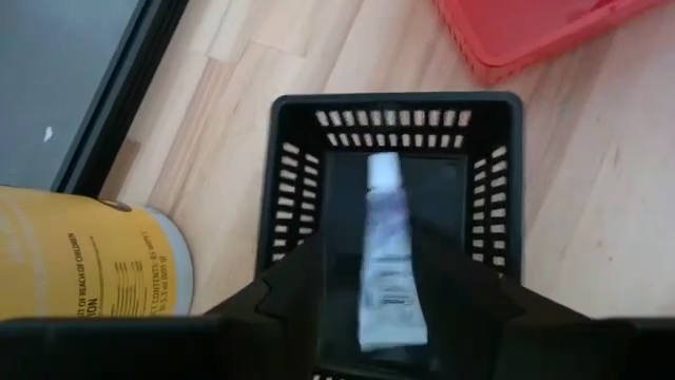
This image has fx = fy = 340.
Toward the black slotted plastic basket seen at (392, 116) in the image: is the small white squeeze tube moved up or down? Up.
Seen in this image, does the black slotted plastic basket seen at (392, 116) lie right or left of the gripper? Right.
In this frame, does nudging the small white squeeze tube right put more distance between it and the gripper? Yep.
